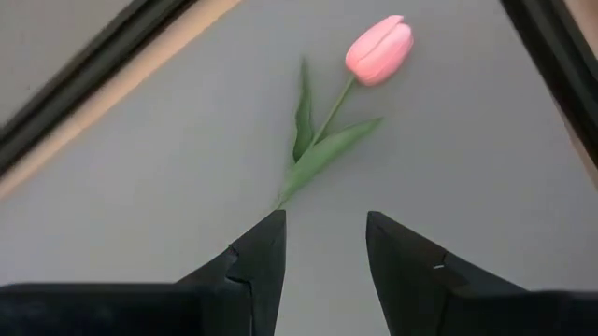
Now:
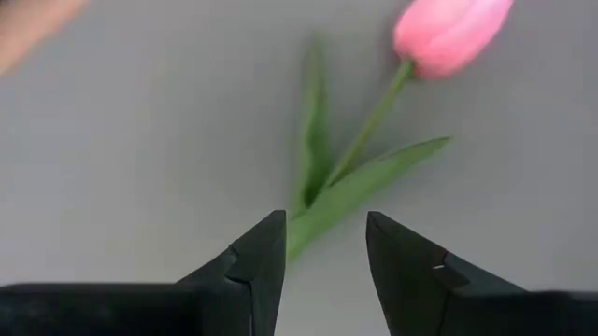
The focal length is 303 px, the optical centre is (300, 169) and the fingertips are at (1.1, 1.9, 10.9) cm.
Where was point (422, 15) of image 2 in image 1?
[358, 44]
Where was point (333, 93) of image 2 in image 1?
[313, 92]
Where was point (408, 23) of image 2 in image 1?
[351, 50]
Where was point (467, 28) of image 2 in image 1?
[381, 52]
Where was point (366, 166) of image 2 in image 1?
[330, 137]
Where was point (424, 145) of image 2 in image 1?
[367, 122]
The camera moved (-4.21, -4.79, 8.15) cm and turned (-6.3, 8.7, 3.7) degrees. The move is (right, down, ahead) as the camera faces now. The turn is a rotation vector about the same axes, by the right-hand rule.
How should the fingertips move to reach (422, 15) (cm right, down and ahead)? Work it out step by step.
Match in image 1: (358, 44)
Lens distortion: small
With the camera's turn undone = (358, 44) rotated by (6.3, -8.7, -3.7) degrees = (304, 3)
Parallax in x = 304 - 422 = -118 px
Pixels from centre = 304 - 300 = 4 px
Depth = (focal length * move right - pixels from centre * move ahead) / parallax = (303 * (-4.21) - 4 * 8.15) / (-118) = (-1275.63 - 32.6) / (-118) = -1308.23 / (-118) = 11.1 cm
Right of the camera = (x - centre x) * depth / focal length = (422 - 300) * 11.1 / 303 = 4.5 cm
Down from the camera = (y - centre y) * depth / focal length = (15 - 169) * 11.1 / 303 = -5.6 cm
From the fingertips = (right, down, depth) - fingertips = (4.5, -5.6, 11.1) - (1.1, 1.9, 10.9) = (3.4, -7.5, 0.2) cm
Between the fingers? no
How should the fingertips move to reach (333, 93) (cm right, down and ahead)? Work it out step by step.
Match in image 1: (313, 92)
Lens distortion: small
With the camera's turn undone = (313, 92) rotated by (6.3, -8.7, -3.7) degrees = (260, 56)
Parallax in x = 260 - 333 = -73 px
Pixels from centre = 260 - 300 = -40 px
Depth = (focal length * move right - pixels from centre * move ahead) / parallax = (303 * (-4.21) - (-40) * 8.15) / (-73) = (-1275.63 - (-326)) / (-73) = -949.63 / (-73) = 13.0 cm
Right of the camera = (x - centre x) * depth / focal length = (333 - 300) * 13.0 / 303 = 1.4 cm
Down from the camera = (y - centre y) * depth / focal length = (93 - 169) * 13.0 / 303 = -3.3 cm
From the fingertips = (right, down, depth) - fingertips = (1.4, -3.3, 13.0) - (1.1, 1.9, 10.9) = (0.3, -5.2, 2.1) cm
Between the fingers? no
